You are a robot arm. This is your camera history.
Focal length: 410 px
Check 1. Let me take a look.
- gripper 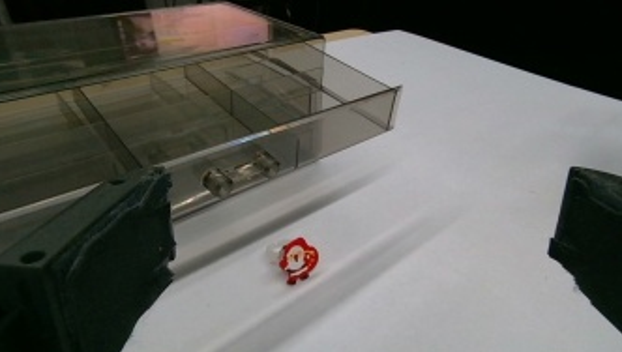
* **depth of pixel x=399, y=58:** 57.7 centimetres
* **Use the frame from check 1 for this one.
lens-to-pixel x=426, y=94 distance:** 47.4 centimetres
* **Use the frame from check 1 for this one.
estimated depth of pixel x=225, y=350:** 20.1 centimetres
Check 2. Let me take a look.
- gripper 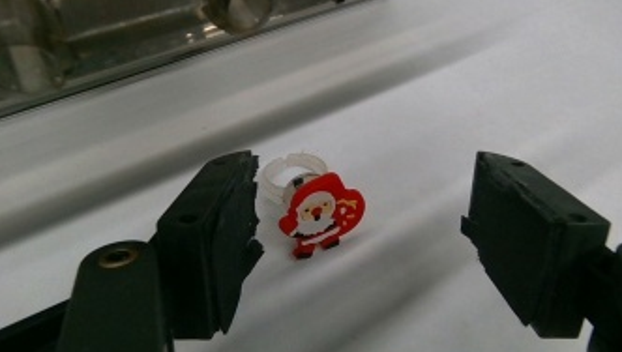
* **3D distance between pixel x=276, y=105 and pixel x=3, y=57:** 10.9 centimetres
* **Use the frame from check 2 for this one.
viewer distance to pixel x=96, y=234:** 11.9 centimetres
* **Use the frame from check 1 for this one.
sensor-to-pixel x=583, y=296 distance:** 23.2 centimetres
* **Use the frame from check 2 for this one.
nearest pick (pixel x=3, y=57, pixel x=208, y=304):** pixel x=3, y=57
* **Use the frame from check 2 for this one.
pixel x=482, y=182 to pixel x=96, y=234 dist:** 10.5 centimetres
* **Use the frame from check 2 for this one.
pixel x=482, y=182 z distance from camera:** 9.1 centimetres
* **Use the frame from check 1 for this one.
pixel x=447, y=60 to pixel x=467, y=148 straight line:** 25.5 centimetres
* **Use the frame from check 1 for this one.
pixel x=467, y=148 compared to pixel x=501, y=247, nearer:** pixel x=501, y=247
